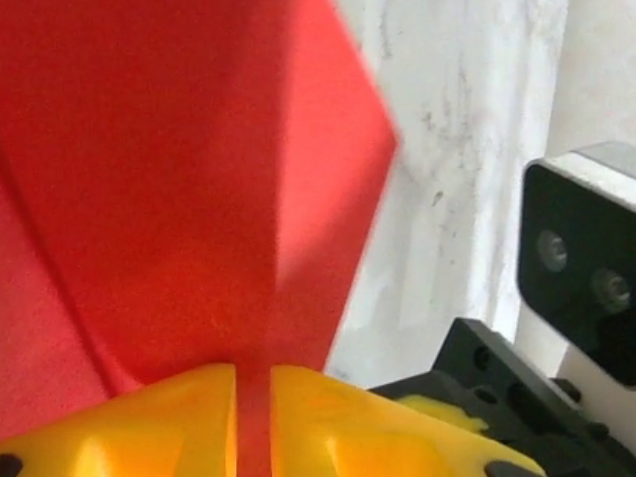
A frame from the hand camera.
[request] how far the surface at (597, 199) from the surface at (249, 165)
[cm]
[reply] 7.6
[request] depth of the surface at (45, 412)
[cm]
[reply] 8.6
[request] Depth reading at the surface at (316, 418)? [cm]
[reply] 7.4
[request] What depth would a depth sensor at the camera report for the surface at (625, 170)? [cm]
[reply] 13.6
[request] Checking: how far is the surface at (597, 199) from my camera right now? [cm]
[reply] 13.1
[request] How much is the distance from the surface at (38, 348) to the surface at (45, 412)? [cm]
[reply] 1.0
[request] Estimate the camera's range to the surface at (38, 348). [cm]
[reply] 8.3
[request] What's the distance to the surface at (249, 165) from the camera position? [cm]
[reply] 9.7
